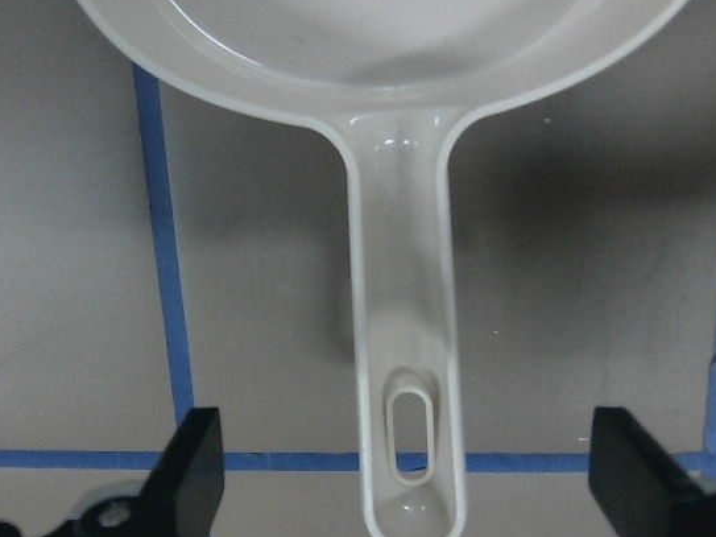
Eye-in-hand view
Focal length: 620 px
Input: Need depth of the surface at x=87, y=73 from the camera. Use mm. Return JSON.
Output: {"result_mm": 246}
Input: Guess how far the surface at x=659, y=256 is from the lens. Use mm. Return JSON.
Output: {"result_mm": 251}
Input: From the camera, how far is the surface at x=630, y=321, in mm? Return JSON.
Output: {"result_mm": 259}
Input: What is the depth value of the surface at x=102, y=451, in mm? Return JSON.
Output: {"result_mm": 291}
